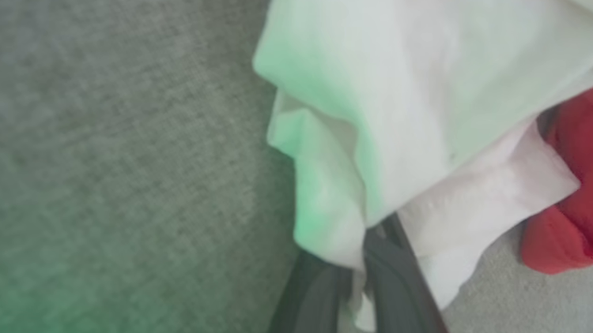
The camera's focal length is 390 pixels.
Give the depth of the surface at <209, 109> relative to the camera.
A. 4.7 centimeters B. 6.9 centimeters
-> B.
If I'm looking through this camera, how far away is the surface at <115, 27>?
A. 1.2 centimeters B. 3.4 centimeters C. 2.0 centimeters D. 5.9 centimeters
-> D.
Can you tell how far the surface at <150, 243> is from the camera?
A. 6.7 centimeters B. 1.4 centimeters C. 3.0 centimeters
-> A.
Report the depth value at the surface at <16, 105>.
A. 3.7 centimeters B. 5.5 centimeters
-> B.
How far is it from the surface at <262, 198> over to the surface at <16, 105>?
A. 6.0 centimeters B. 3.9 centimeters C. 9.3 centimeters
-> B.
